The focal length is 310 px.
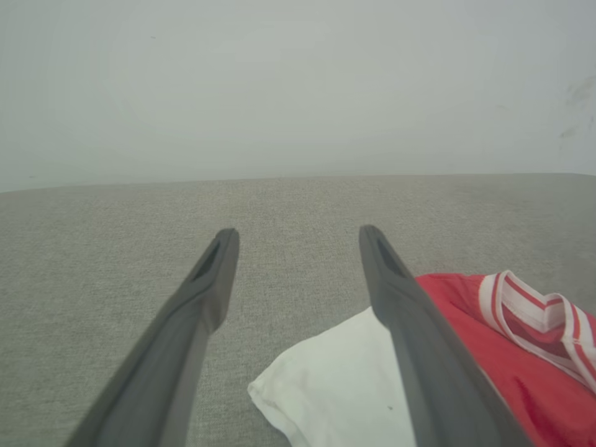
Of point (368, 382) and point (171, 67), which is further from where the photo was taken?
point (171, 67)

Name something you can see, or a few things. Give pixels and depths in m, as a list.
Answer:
- pale wall (289, 92): 0.535 m
- grey fabric bench (72, 249): 0.291 m
- garment (537, 392): 0.149 m

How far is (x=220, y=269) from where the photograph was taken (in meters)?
0.086

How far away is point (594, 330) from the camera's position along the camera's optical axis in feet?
0.562

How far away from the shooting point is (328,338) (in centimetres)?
21.4

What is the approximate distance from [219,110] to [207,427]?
491mm

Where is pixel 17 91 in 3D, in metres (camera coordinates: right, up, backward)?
(-0.457, 0.214, -0.486)

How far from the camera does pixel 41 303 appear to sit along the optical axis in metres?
0.239

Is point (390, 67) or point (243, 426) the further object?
point (390, 67)

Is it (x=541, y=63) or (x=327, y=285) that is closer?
(x=327, y=285)

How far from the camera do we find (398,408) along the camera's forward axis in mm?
171

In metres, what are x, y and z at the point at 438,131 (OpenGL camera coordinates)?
(0.291, 0.192, -0.611)

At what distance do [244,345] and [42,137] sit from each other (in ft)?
1.871

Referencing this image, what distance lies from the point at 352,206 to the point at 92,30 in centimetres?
47.4

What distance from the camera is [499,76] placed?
0.559m

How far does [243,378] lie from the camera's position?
0.194 meters

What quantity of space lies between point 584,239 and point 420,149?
0.360 meters

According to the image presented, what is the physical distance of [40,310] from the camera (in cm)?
23.3
